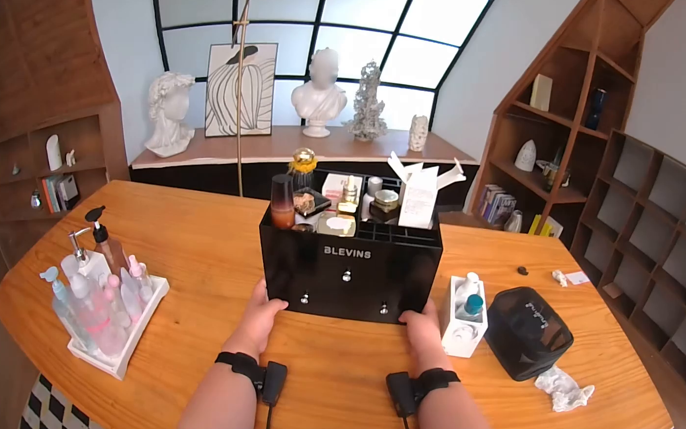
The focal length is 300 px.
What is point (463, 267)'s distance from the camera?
717mm

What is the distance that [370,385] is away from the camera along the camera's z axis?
420 mm

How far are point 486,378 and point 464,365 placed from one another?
48 mm

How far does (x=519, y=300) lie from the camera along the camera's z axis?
0.479 metres

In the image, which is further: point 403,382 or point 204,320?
point 204,320

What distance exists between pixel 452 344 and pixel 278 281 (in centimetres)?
33.4

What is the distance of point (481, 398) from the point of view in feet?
1.299

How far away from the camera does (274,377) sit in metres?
0.394

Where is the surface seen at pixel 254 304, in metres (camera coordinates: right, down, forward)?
(-0.152, 0.149, 0.474)

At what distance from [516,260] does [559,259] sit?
0.185m

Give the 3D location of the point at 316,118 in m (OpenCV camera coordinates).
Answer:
(-0.225, -0.751, 2.279)

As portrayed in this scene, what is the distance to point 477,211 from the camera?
7.833 feet

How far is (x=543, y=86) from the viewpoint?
1.581m

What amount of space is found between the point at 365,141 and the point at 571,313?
2.044m

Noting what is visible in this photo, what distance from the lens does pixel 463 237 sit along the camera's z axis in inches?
32.23

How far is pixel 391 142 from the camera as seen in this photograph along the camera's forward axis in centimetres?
231.2

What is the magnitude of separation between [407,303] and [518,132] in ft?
6.784

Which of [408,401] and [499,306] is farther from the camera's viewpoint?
[499,306]

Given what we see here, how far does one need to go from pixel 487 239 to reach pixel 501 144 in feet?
5.163

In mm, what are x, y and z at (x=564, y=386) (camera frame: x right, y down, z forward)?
(400, 334, 382)
